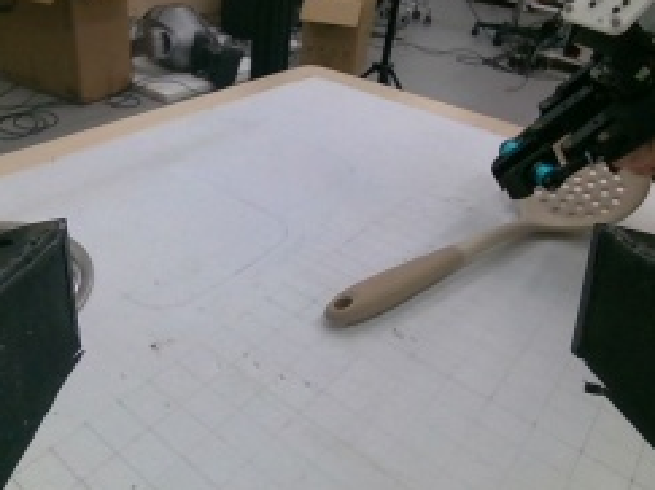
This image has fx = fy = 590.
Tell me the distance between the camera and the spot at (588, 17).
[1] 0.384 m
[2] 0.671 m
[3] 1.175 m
[1] 0.384 m
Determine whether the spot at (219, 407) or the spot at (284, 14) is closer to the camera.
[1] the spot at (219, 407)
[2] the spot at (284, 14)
[1] the spot at (219, 407)
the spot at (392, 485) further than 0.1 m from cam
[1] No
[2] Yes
[2] Yes
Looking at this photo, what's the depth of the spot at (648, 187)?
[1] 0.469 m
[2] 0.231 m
[1] 0.469 m
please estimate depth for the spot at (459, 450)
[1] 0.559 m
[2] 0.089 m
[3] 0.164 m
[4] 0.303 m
[4] 0.303 m
